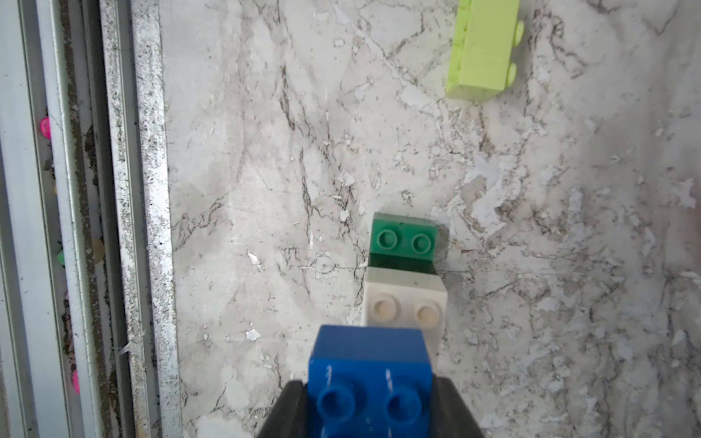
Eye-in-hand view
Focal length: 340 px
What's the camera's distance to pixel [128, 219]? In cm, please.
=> 21.6
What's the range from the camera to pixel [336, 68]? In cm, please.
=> 17.2
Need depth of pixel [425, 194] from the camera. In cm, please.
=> 17.8
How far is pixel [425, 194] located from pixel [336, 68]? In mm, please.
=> 77
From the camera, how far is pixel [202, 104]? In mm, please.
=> 182
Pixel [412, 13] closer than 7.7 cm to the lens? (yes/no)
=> no
